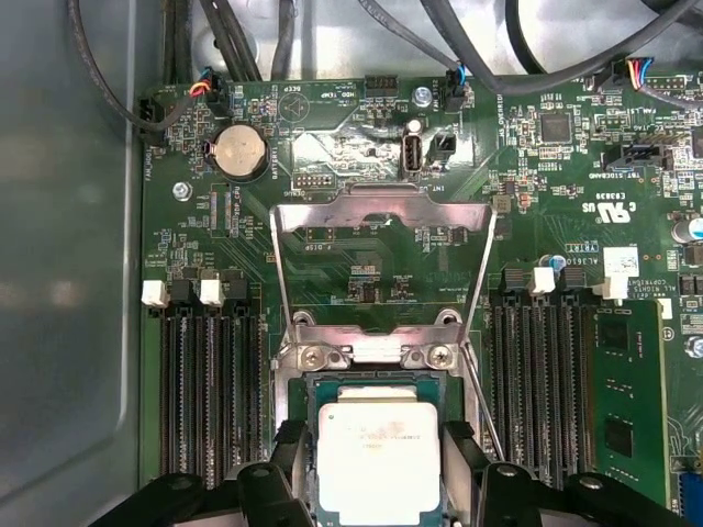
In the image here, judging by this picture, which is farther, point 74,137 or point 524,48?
point 524,48

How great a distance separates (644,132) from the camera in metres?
0.168

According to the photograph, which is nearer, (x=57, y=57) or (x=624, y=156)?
(x=57, y=57)

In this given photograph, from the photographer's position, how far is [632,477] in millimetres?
137

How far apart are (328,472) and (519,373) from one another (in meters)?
0.078

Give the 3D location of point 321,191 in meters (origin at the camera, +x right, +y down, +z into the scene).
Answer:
(-0.011, -0.030, 0.169)

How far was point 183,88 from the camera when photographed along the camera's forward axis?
174 mm

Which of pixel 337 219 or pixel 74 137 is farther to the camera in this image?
pixel 337 219

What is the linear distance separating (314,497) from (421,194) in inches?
4.66

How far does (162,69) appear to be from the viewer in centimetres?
18.6

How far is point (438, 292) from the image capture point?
166 millimetres

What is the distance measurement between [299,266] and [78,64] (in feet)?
0.320

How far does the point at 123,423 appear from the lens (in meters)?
0.158

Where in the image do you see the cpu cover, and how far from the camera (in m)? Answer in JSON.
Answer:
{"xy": [379, 208], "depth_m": 0.166}

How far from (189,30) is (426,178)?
12.5 cm

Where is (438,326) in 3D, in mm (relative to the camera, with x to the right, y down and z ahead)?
(33, 22, 163)

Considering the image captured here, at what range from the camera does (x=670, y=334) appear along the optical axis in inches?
6.40

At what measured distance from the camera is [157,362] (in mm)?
165
